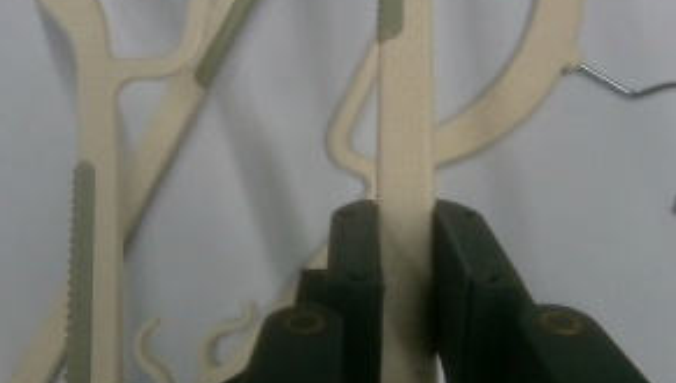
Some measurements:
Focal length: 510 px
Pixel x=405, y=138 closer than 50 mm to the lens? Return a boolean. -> false
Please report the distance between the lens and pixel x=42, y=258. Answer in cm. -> 18.0 cm
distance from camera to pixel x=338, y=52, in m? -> 0.193 m
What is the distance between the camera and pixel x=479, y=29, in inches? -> 7.8 in
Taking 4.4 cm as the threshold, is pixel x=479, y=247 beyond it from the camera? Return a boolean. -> true
